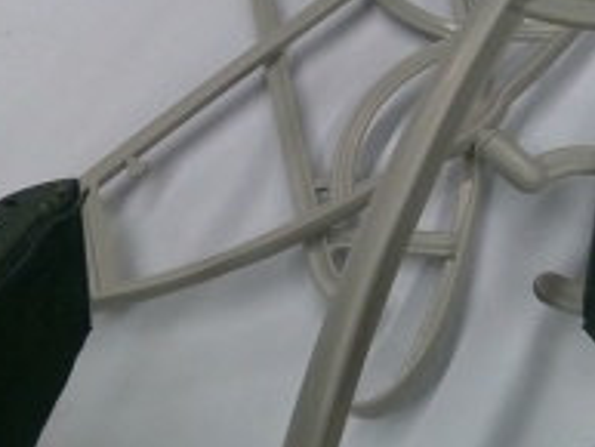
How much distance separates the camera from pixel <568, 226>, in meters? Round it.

Around 0.26 meters.

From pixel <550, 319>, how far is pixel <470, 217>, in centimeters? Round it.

That's roughly 5 centimeters.

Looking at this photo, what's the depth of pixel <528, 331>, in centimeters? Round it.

The depth is 25 centimeters.

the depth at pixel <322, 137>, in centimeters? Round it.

About 30 centimeters.

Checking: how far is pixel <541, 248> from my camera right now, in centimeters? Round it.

Depth: 26 centimeters.

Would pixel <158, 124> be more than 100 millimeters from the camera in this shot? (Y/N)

Y.

